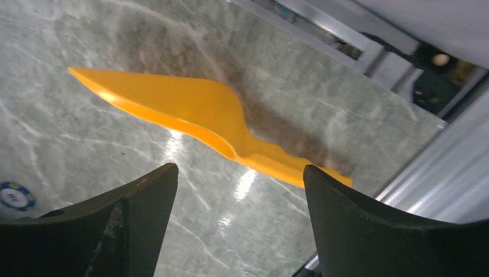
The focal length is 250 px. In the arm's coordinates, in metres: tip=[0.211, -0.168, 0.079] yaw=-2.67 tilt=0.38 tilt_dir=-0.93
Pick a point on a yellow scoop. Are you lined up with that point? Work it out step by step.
Yellow scoop: pixel (192, 105)
Going straight down, the gripper lands at: (244, 141)
Error right in the image ≈ -0.031 m
Error up in the image ≈ 0.032 m
Image right, in the arm's axes = (cos(yaw), sin(yaw)) = (cos(-2.67), sin(-2.67)) = (-0.891, -0.454)
Image up, in the arm's axes = (-sin(yaw), cos(yaw)) = (0.454, -0.891)
Move = error right × image right + error up × image up = -0.031 × (-0.891, -0.454) + 0.032 × (0.454, -0.891) = (0.042, -0.014) m
New position = tip + move = (0.211, -0.168) + (0.042, -0.014) = (0.253, -0.182) m
Length of the move = √(0.042² + (-0.014)²) = 0.044 m
Lined up (within 0.02 m)? 0.044 ≥ 0.02, so no
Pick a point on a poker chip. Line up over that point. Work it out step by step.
Poker chip: pixel (17, 198)
Going straight down, the gripper lands at: (244, 141)
Error right in the image ≈ -0.256 m
Error up in the image ≈ -0.102 m
Image right, in the arm's axes = (cos(yaw), sin(yaw)) = (cos(-2.67), sin(-2.67)) = (-0.891, -0.454)
Image up, in the arm's axes = (-sin(yaw), cos(yaw)) = (0.454, -0.891)
Move = error right × image right + error up × image up = -0.256 × (-0.891, -0.454) + (-0.102) × (0.454, -0.891) = (0.182, 0.207) m
New position = tip + move = (0.211, -0.168) + (0.182, 0.207) = (0.393, 0.039) m
Length of the move = √(0.182² + 0.207²) = 0.276 m
Already lined up (within 0.02 m)? 0.276 ≥ 0.02, so no
